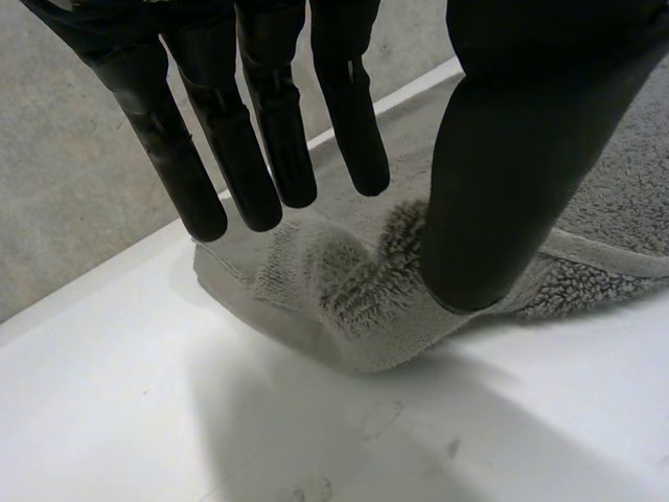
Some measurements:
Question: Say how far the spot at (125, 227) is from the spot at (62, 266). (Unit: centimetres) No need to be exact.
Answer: 10 cm.

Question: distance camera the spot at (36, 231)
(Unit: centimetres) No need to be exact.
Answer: 55 cm.

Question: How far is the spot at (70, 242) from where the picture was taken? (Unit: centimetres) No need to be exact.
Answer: 57 cm.

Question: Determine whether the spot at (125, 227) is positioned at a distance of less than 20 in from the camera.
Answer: No.

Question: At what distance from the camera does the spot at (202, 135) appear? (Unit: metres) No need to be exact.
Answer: 0.62 m.

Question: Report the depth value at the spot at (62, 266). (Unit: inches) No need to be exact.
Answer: 23 in.

